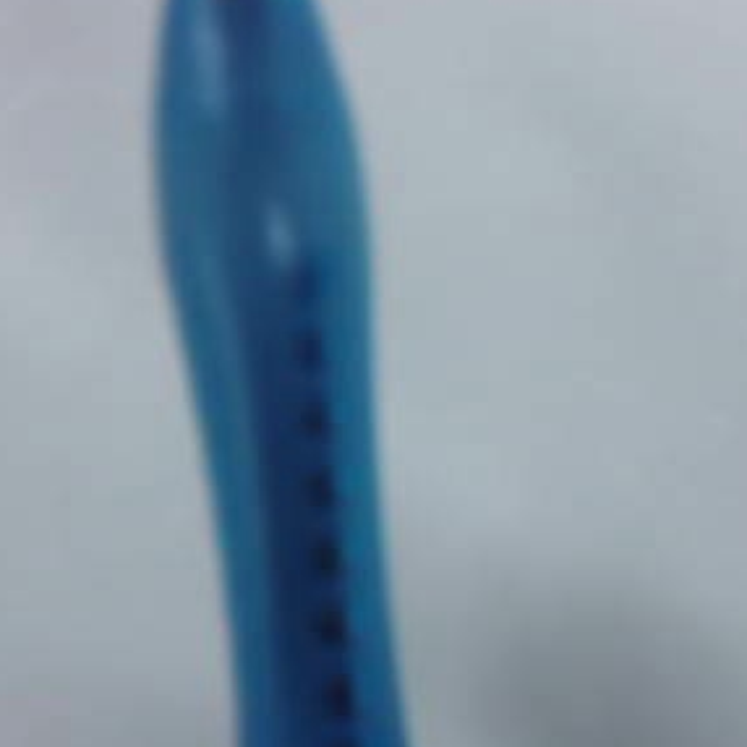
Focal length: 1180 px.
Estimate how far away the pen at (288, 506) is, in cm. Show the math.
True span ≈ 1.7 cm
Edge pixels: (215, 514), (376, 498)
Span in pixels = sqrt((376 - 215)^2 + (514 - 498)^2) = 162 px
Distance from the camera = focal length * true span / span in pixels = 1180 * 1.7 / 162 = 12.4 cm
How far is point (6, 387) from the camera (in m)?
0.122
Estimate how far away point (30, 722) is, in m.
0.129
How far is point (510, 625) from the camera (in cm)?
12.3
